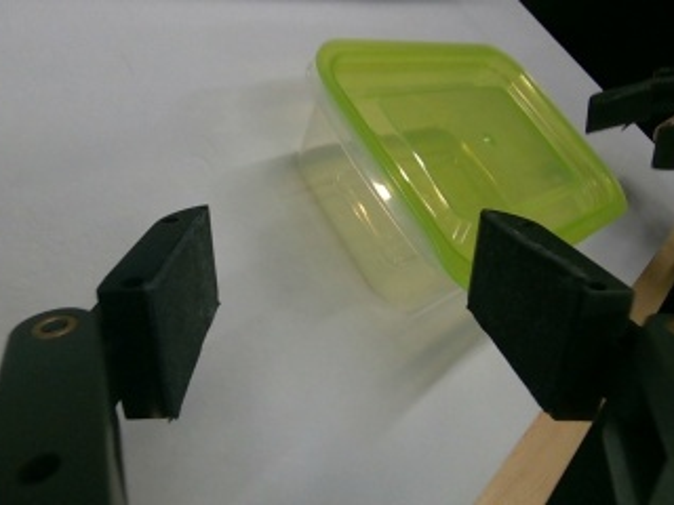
Q1. Kindly provide the distance between pixel (546, 432) and pixel (165, 167). I need it in centimeters.
A1. 20.7 cm

Q2. Pixel (573, 436) or pixel (630, 150), farther from camera?
A2. Pixel (630, 150) is further away.

Q3. Range to pixel (165, 167), in centimeters?
A3. Approximately 16.9 cm.

Q4. What's the distance from my viewpoint to pixel (546, 432), in centimeters?
A4. 22.0 cm from the camera.

Q5. Estimate the distance that separates pixel (573, 436) and pixel (456, 411). I need it in centimeters.
A5. About 8.8 cm, straight-line.

Q6. Along the viewing direction, how far away is pixel (456, 411), in centimeters?
A6. Maybe 17.9 cm.

Q7. Is the gap between the camera and pixel (232, 482) smaller than 20 cm? Answer yes or no.
A7. yes

